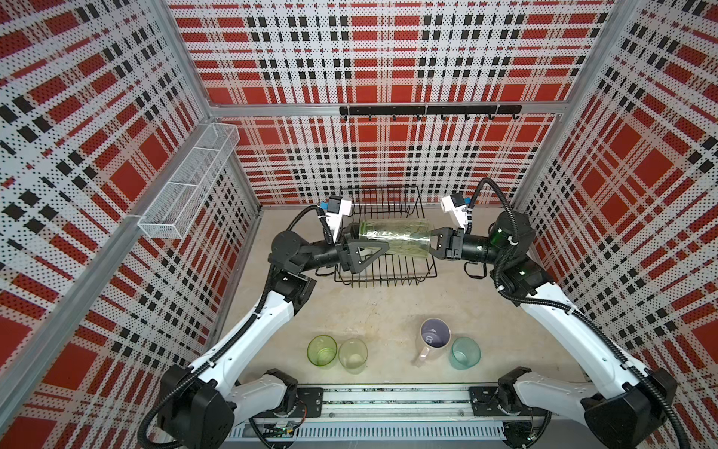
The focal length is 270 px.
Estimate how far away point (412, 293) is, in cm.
96.1
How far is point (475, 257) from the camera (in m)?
0.568
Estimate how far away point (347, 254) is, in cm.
52.2
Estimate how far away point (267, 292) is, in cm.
53.3
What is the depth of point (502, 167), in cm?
113.2
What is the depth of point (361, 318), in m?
0.909
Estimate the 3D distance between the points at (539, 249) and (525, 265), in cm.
67.3
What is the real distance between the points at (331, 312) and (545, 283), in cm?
64.5
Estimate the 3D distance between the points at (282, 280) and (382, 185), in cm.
76.7
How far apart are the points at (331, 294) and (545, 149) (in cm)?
94.7
